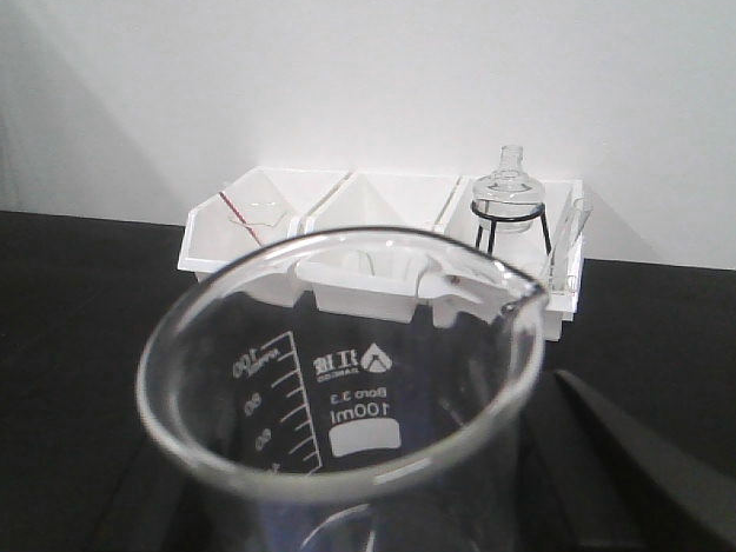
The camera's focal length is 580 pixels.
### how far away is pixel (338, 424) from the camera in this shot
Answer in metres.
0.137 m

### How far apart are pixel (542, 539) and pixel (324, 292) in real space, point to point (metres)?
0.073 m

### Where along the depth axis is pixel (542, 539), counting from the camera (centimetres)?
8.3 cm

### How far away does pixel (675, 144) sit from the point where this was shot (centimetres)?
71.2 cm

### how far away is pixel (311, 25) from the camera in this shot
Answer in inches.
30.5 in

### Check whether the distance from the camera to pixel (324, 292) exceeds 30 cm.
no

